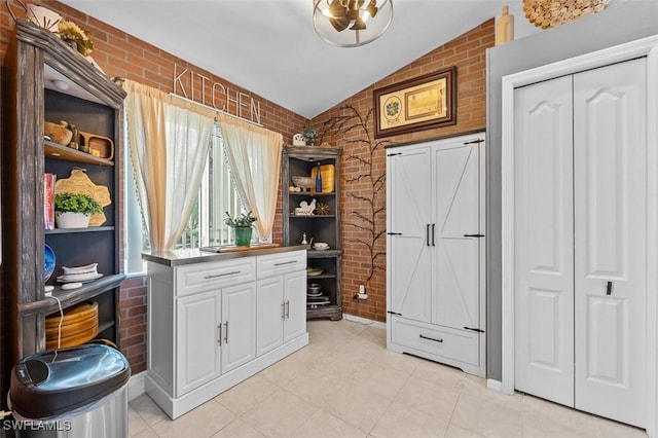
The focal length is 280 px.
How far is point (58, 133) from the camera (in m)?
1.529
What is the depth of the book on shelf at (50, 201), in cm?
147.9
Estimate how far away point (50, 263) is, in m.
1.510
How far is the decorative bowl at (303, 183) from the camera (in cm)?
362.5
